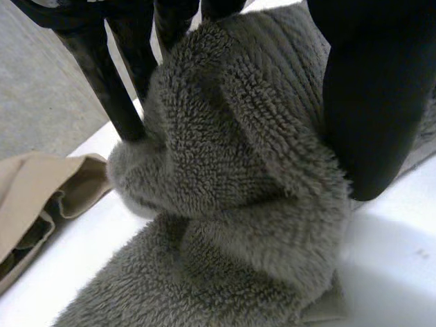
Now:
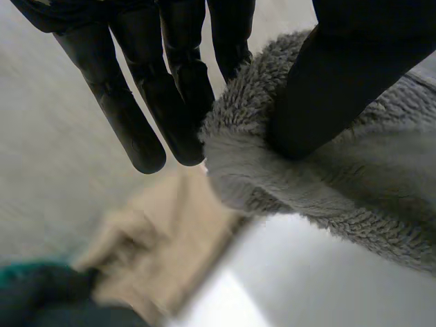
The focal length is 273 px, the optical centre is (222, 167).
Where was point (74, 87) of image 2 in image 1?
out of view
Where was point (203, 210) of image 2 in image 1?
[27, 206]
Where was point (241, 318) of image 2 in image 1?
out of view
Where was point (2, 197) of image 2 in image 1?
out of view
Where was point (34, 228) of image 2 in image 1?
out of view
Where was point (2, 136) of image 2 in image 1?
out of view
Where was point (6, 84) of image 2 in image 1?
out of view
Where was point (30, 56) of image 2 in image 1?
out of view
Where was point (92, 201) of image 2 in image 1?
out of view
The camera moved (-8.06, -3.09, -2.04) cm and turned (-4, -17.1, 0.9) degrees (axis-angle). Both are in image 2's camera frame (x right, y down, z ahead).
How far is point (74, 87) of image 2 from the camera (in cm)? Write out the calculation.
Same point in image 1: out of view, so can't triangulate
Depth by eye ≈ 52.7 cm
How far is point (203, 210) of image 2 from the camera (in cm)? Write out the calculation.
Same point in image 1: (27, 206)
Lens distortion: small
Corrected for the turn = (27, 206) rotated by (4, 17.1, -0.9) degrees = (132, 184)
Disparity in x = 132 - 203 = -71 px
Pixels from centre = 132 - 222 = -90 px
Depth = (focal length * move right - pixels from centre * move ahead) / disparity = (273 * (-8.06) - (-90) * (-2.04)) / (-71) = (-2200.38 - 183.6) / (-71) = -2383.98 / (-71) = 33.6 cm
